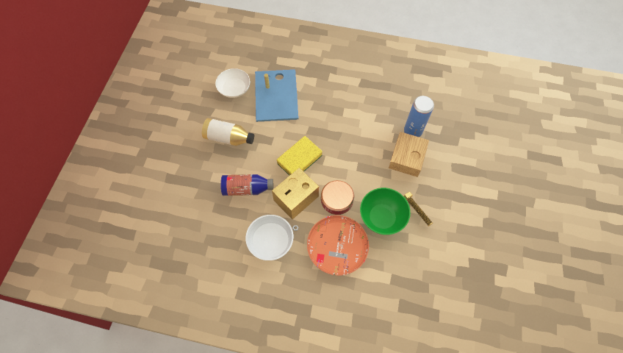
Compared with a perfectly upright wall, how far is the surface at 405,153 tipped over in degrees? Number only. 90
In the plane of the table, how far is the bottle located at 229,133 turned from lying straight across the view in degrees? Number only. 15
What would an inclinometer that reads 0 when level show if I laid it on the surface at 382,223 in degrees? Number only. 1
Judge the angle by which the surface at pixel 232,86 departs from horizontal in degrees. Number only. 0
